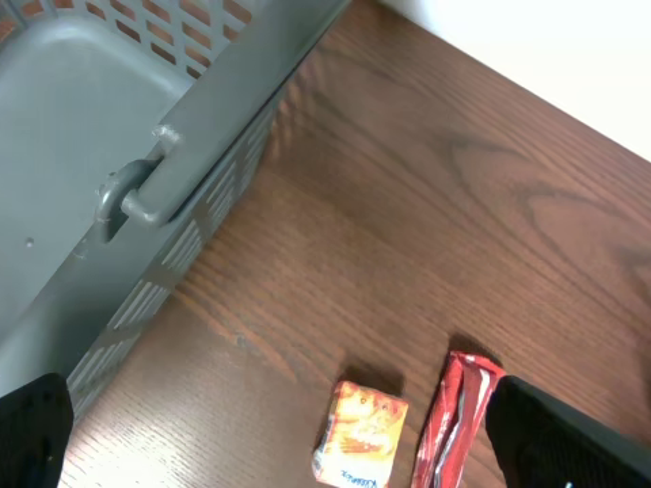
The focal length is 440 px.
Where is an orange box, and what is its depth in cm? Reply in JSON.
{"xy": [356, 453], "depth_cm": 32.2}
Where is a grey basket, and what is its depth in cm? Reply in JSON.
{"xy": [48, 163], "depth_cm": 37.6}
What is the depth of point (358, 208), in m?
0.392
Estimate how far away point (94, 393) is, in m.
0.316
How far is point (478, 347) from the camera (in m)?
0.375
